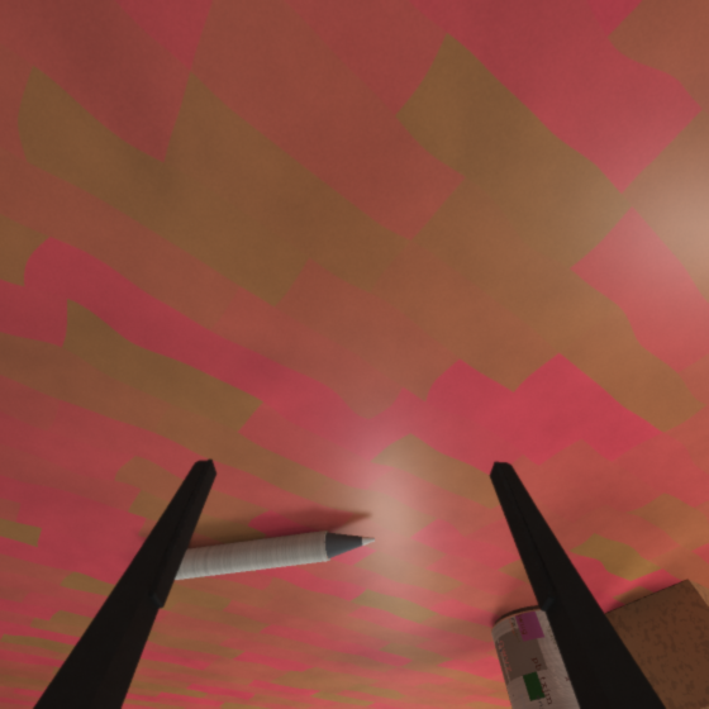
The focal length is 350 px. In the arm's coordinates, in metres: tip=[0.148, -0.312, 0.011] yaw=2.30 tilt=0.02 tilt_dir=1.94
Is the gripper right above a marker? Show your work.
Marker: pixel (267, 553)
Spot straight below the gripper: (352, 379)
Error right in the image ~ -0.050 m
Error up in the image ~ -0.119 m
Image right, in the arm's axes = (cos(yaw), sin(yaw)) = (cos(2.30), sin(2.30)) = (-0.666, 0.746)
Image up, in the arm's axes = (-sin(yaw), cos(yaw)) = (-0.746, -0.666)
Move = error right * image right + error up * image up = -0.050 * (-0.666, 0.746) + (-0.119) * (-0.746, -0.666) = (0.122, 0.042) m
New position = tip + move = (0.148, -0.312) + (0.122, 0.042) = (0.270, -0.270) m
Length of the move = sqrt(0.122**2 + 0.042**2) = 0.129 m
Lined up (within 0.02 m)? 0.129 >= 0.02, so no
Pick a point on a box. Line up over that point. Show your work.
Box: pixel (670, 642)
Spot straight below the gripper: (352, 379)
Error right in the image ~ 0.225 m
Error up in the image ~ -0.215 m
Image right, in the arm's axes = (cos(yaw), sin(yaw)) = (cos(2.30), sin(2.30)) = (-0.666, 0.746)
Image up, in the arm's axes = (-sin(yaw), cos(yaw)) = (-0.746, -0.666)
Move = error right * image right + error up * image up = 0.225 * (-0.666, 0.746) + (-0.215) * (-0.746, -0.666) = (0.011, 0.311) m
New position = tip + move = (0.148, -0.312) + (0.011, 0.311) = (0.159, -0.001) m
Length of the move = sqrt(0.011**2 + 0.311**2) = 0.311 m
Lined up before the move (within 0.02 m)? 0.311 >= 0.02, so no
